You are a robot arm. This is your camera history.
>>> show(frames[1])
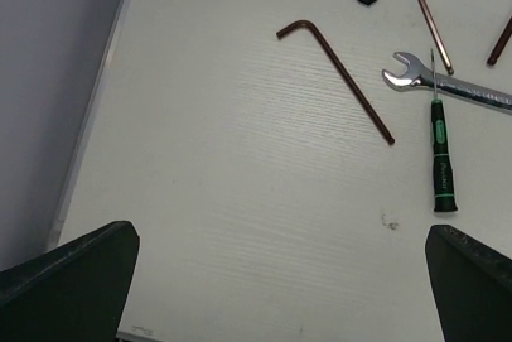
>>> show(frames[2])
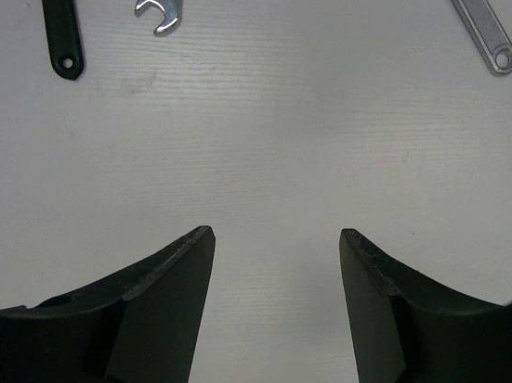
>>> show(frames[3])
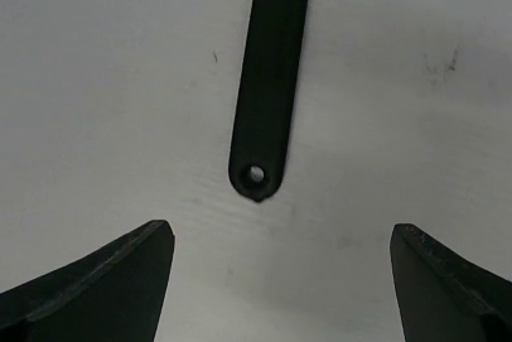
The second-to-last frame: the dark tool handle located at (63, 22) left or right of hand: left
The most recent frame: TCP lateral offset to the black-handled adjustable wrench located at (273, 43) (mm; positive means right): -5
